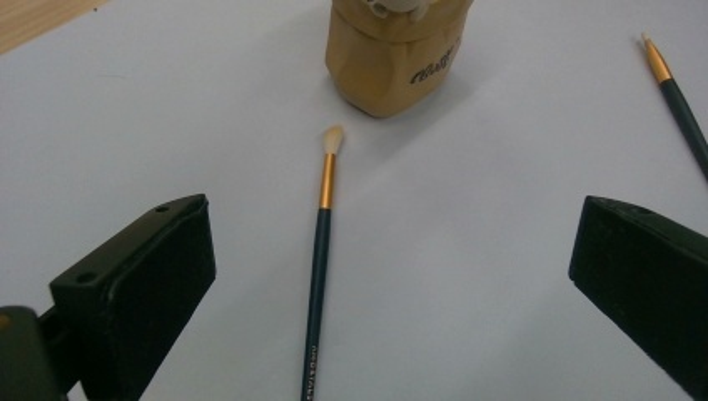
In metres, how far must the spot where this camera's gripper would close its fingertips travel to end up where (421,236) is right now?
0.095

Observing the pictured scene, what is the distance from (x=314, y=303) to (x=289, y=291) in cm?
1.6

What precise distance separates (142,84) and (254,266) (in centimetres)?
15.4

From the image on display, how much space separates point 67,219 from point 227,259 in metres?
0.099

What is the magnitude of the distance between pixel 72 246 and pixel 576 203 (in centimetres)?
28.9

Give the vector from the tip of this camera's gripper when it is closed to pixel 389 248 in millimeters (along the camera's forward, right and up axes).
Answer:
(87, 10, -19)

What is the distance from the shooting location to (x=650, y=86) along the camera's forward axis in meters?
0.246

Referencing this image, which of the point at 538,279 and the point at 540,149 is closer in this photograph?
the point at 538,279

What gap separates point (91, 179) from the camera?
0.217 meters

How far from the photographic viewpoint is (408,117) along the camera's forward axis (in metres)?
0.235

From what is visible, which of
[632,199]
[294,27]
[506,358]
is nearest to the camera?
[506,358]

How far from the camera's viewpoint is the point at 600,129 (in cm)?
23.2

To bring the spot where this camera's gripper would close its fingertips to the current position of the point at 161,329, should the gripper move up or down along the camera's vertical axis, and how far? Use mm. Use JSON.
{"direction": "down", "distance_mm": 17}

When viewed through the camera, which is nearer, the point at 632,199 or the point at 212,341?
the point at 212,341

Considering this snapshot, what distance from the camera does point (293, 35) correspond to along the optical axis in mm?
262

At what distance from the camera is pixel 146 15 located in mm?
270

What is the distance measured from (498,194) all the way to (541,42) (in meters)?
0.131

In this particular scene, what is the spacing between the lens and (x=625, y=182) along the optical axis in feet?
0.711

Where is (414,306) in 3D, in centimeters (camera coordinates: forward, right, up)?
(18.9, 3.2, -5.5)

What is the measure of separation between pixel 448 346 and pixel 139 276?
15.7 cm

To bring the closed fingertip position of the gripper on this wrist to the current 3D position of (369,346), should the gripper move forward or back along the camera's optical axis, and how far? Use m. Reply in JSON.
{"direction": "forward", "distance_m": 0.067}

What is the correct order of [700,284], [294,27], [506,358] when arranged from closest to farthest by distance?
1. [700,284]
2. [506,358]
3. [294,27]

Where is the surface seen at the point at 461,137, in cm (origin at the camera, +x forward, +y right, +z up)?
(22.9, 6.8, 4.0)

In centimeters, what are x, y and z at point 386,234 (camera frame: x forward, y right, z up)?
(20.4, 1.8, -1.9)

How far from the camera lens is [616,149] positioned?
0.226m

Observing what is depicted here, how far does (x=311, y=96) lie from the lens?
241 mm

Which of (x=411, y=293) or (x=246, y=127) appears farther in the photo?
(x=246, y=127)
